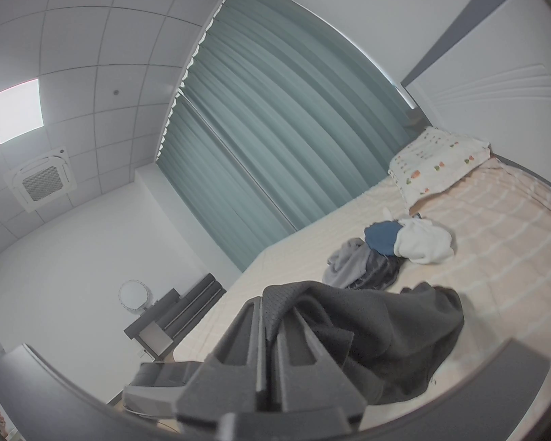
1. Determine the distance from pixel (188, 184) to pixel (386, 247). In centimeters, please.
Roughly 301 centimeters in a straight line.
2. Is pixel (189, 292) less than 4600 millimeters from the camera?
Yes
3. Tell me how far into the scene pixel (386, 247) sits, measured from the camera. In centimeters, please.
50 centimeters, roughly.
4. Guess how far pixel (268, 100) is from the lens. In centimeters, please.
About 154 centimeters from the camera.
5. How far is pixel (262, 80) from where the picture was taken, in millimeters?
It's roughly 1446 millimeters from the lens.
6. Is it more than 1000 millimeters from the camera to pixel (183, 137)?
Yes
